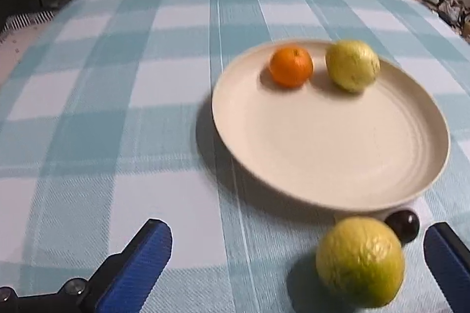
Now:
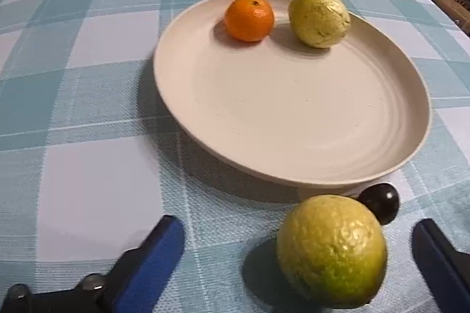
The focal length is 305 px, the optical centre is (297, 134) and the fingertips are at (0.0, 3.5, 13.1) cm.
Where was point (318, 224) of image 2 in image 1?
[348, 239]
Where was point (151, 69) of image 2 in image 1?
[209, 111]
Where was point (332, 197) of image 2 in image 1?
[361, 218]
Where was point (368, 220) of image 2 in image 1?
[389, 236]
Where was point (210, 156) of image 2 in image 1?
[261, 186]
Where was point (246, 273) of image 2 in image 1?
[289, 281]
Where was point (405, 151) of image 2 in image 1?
[427, 179]
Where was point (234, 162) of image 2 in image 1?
[281, 191]
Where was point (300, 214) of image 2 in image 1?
[335, 232]
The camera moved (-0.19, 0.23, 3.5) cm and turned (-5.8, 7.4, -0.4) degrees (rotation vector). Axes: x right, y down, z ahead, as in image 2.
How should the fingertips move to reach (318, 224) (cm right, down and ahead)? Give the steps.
Same point in image 1: (348, 239)
Lens distortion: too large to triangulate
Depth ≈ 11.0 cm
Right of the camera ≈ 0.8 cm
Down from the camera ≈ 3.4 cm
From the fingertips = (right, down, depth) - fingertips = (0.8, 3.4, 11.0) - (0.0, 3.5, 13.1) = (0.8, -0.1, -2.1) cm
Is that point where the fingertips would close? yes
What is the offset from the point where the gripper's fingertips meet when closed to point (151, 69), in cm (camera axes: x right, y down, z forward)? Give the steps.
Same point in image 1: (209, 111)
Lens distortion: too large to triangulate
Depth ≈ 19.6 cm
Right of the camera ≈ -10.5 cm
Down from the camera ≈ -4.7 cm
From the fingertips = (right, down, depth) - fingertips = (-10.5, -4.7, 19.6) - (0.0, 3.5, 13.1) = (-10.5, -8.2, 6.5) cm
Is that point where the fingertips would close? no
